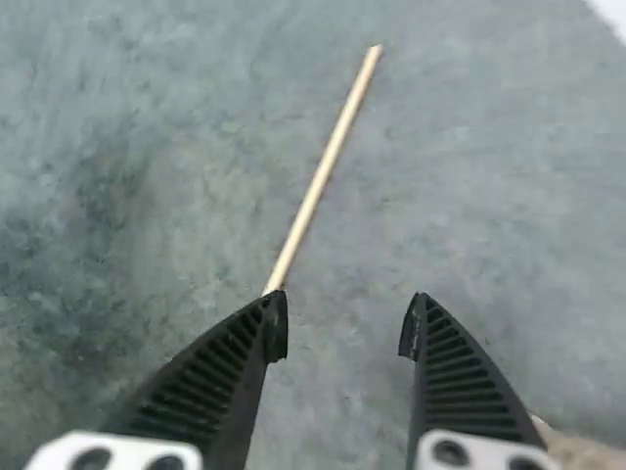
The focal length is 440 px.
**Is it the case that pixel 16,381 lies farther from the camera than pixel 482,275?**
nope

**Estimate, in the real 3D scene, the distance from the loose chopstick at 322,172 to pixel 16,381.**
about 0.191 meters

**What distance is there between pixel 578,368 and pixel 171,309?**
about 0.233 meters

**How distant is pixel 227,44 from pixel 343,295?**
about 0.168 meters

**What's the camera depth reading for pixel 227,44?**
about 0.275 meters

